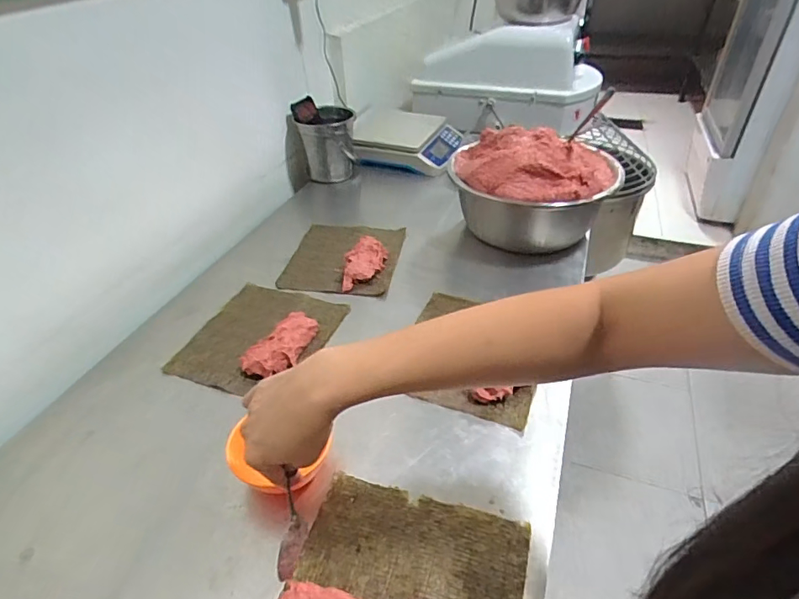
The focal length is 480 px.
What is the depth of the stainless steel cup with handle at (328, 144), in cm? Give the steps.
Edges: (324, 105), (324, 183)
Real size ≈ 17.5 cm
Size in pixels = 183 − 105 = 78 px
Depth = focal length × real size / size in pixels = 480 × 17.5 / 78 = 107.7 cm
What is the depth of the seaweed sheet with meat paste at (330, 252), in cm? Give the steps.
Edges: (276, 285), (405, 229)
Real size ≈ 24.1 cm
Size in pixels = √((405 − 276)² + (285 − 229)²) = 141 px
Depth = focal length × real size / size in pixels = 480 × 24.1 / 141 = 82.0 cm
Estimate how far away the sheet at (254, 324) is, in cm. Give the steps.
Edges: (162, 370), (350, 309)
Real size ≈ 27.6 cm
Size in pixels = √((350 − 162)² + (370 − 309)²) = 198 px
Depth = focal length × real size / size in pixels = 480 × 27.6 / 198 = 66.9 cm
